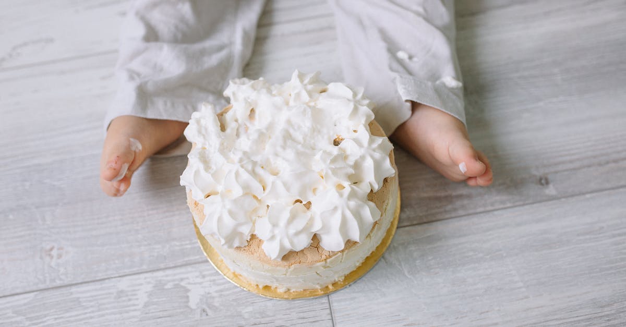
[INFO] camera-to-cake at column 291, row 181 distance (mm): 524
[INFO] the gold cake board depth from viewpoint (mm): 587
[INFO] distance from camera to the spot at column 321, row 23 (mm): 779
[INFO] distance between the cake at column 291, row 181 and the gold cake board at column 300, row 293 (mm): 118
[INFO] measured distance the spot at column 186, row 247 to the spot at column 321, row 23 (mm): 310
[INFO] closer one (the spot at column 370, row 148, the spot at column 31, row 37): spot at column 370, row 148
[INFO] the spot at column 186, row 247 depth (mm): 641
